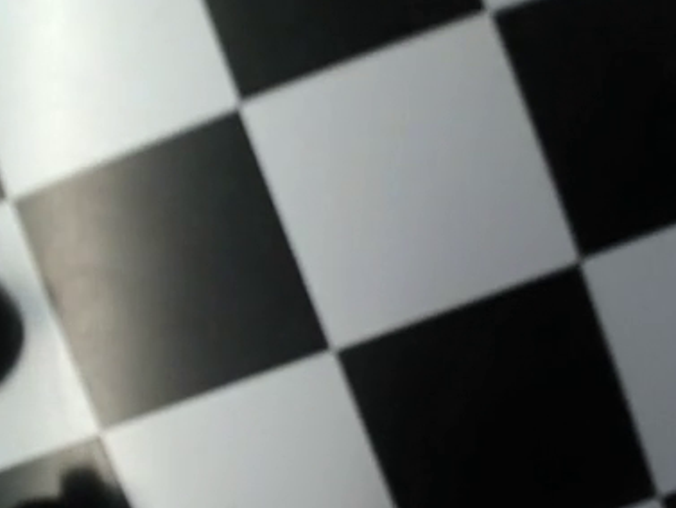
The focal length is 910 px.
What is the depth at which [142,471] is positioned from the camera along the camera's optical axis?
0.113m

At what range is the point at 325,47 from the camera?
0.107 meters

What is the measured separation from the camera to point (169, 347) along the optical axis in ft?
0.365

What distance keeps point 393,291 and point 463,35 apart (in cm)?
3.1

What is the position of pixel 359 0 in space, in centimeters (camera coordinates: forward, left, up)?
(10.6, -0.2, 3.0)

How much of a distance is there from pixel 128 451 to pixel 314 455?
0.078 feet

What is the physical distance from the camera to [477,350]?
0.355ft

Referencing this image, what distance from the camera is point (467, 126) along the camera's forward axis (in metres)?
0.106

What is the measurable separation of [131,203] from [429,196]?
0.118ft

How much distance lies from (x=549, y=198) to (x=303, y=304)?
0.032 m

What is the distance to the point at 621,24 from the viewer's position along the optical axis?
0.104 meters

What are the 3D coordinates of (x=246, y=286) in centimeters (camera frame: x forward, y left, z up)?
(11.0, 1.1, -0.4)

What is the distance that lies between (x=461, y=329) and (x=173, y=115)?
0.141 ft

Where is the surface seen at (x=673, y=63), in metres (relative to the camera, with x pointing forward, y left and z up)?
(0.104, -0.040, 0.023)

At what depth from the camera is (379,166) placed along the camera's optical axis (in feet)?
0.353

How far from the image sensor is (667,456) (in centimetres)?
10.7

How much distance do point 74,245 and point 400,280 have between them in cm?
4.0

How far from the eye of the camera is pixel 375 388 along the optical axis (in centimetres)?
10.9
